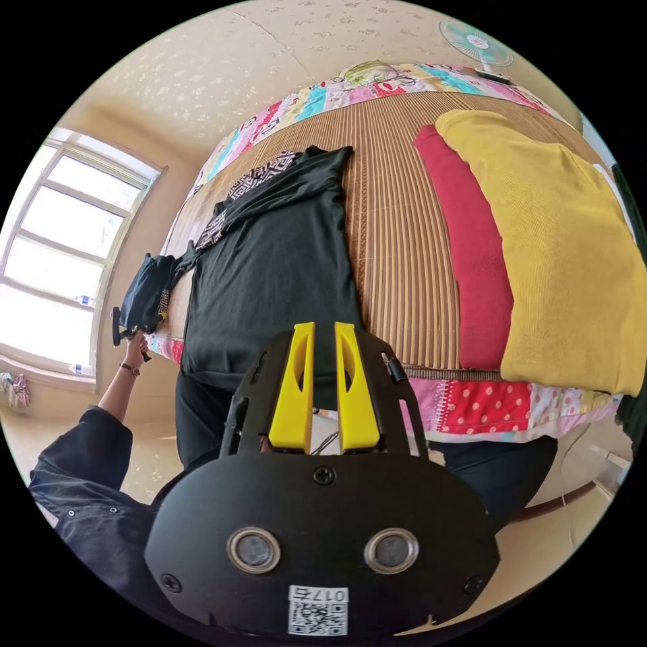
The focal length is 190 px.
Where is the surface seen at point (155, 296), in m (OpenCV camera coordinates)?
(-0.650, -0.131, 0.565)

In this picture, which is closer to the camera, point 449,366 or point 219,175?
point 449,366

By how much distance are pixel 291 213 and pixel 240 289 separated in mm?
178

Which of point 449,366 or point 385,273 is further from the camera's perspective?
point 385,273

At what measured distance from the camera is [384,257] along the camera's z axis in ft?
0.751

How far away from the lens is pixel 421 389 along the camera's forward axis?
0.182 metres

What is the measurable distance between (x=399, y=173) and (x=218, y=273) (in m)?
0.429

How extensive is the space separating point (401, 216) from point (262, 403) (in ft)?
0.911

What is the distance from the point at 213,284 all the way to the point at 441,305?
0.455 m

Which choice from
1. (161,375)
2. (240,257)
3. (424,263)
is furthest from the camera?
(161,375)

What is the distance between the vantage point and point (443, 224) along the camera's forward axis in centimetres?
19.2

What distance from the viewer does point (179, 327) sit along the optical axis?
0.475 m

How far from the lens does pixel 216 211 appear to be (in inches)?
18.92

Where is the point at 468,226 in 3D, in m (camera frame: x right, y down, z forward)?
(0.157, -0.110, 0.147)

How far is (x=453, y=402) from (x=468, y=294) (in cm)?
11.3

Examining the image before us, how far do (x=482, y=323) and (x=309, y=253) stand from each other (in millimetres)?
253

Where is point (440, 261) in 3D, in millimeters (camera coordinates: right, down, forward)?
(143, -81, 191)

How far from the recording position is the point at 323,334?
24.5cm

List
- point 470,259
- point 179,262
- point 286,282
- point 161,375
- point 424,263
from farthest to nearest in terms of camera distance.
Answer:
point 161,375 > point 179,262 > point 286,282 > point 424,263 > point 470,259

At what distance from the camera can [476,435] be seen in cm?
15.0

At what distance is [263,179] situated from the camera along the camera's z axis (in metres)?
0.410

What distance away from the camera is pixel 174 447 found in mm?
908
